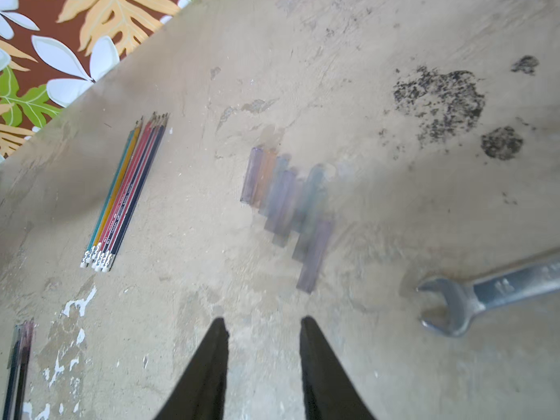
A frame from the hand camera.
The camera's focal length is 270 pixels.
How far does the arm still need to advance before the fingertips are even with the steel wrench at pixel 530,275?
1.3 inches.
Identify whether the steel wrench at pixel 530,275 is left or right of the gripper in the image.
Right.
